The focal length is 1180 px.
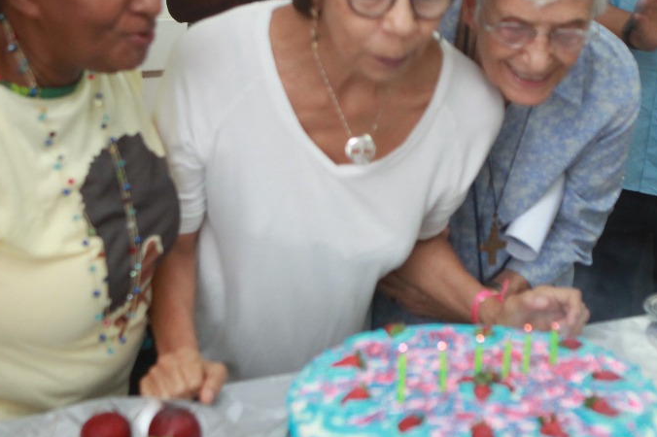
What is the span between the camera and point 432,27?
1.72 metres

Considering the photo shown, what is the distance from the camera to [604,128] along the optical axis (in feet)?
6.62

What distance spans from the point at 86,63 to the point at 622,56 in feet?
3.19

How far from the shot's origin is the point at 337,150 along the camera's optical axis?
1882 mm

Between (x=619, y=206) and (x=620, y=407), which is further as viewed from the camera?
(x=619, y=206)

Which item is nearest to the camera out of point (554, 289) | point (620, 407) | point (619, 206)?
point (620, 407)

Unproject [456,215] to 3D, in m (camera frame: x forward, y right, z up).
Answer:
(2.16, 0.23, 0.01)

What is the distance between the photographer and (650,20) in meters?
2.28

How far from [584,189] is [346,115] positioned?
476 mm

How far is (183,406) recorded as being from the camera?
1475 mm

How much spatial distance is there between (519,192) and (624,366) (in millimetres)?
592

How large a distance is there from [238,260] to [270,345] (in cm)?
16

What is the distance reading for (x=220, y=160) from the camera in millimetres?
1858

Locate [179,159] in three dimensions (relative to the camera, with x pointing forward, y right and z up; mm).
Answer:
(1832, -226, 91)

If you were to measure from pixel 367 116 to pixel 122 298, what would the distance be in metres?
0.48

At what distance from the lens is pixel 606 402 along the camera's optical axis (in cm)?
140

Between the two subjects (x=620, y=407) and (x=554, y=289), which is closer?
(x=620, y=407)

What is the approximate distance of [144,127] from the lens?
1774 mm

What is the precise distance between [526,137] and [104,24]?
32.6 inches

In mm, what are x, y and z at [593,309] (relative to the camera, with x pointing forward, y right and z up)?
(2776, 623, -213)

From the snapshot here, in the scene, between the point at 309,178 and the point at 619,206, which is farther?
the point at 619,206

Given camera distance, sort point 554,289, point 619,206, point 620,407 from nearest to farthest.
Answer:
point 620,407
point 554,289
point 619,206

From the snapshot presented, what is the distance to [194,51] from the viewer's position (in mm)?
1849
